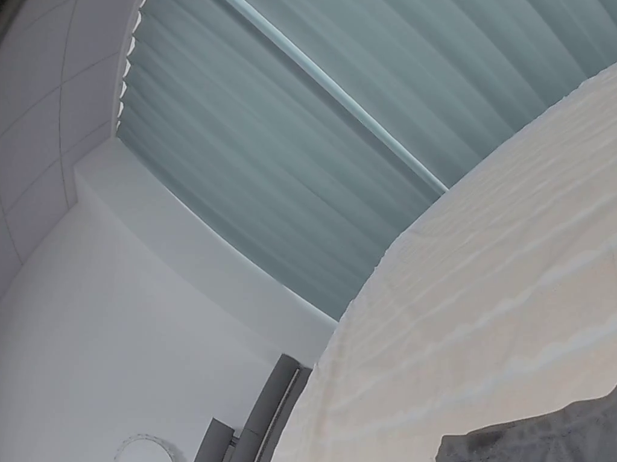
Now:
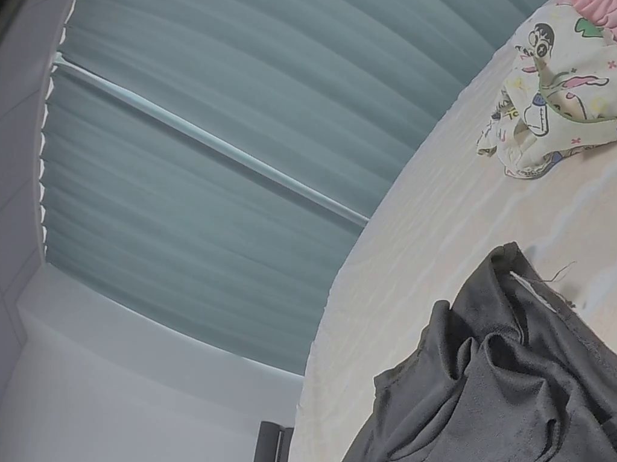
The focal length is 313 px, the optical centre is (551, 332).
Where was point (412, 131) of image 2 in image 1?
[519, 112]
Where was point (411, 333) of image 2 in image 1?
[470, 394]
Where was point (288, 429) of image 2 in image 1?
[306, 370]
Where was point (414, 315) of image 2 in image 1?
[478, 364]
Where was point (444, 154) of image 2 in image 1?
[559, 144]
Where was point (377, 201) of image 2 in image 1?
[462, 172]
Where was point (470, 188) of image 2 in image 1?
[607, 203]
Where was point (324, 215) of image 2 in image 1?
[403, 172]
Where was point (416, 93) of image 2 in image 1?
[534, 72]
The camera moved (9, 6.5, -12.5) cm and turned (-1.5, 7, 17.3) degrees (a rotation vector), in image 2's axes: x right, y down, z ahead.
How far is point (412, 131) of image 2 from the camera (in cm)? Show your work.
In image 1: (519, 112)
Lens distortion: too large to triangulate
Depth ≈ 123.3 cm
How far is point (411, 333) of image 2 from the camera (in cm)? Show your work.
In image 1: (470, 394)
Lens distortion: too large to triangulate
Depth ≈ 35.4 cm
